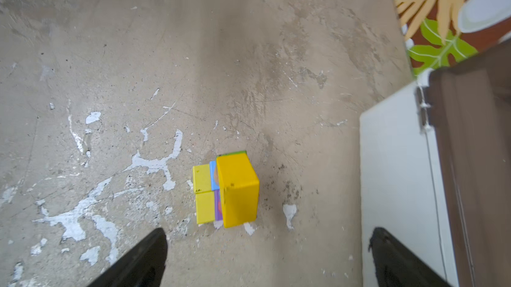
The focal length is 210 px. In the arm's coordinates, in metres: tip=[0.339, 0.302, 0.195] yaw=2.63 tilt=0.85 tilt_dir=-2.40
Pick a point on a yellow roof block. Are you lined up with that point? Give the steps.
Yellow roof block: at (239, 191)
Going straight down, the gripper lands at: (230, 220)
Error right in the image ≈ 0.002 m
Error up in the image ≈ 0.022 m
Image right, in the arm's axes = (cos(yaw), sin(yaw)) = (cos(2.63), sin(2.63)) = (-0.872, 0.490)
Image up, in the arm's axes = (-sin(yaw), cos(yaw)) = (-0.490, -0.872)
Move = error right * image right + error up * image up = 0.002 * (-0.872, 0.490) + 0.022 * (-0.490, -0.872) = (-0.013, -0.018) m
Target = tip + move = (0.339, 0.302) + (-0.013, -0.018) = (0.326, 0.284) m
Distance to move = sqrt((-0.013)^2 + (-0.018)^2) = 0.022 m
Lined up (within 0.02 m)? 0.022 >= 0.02, so no
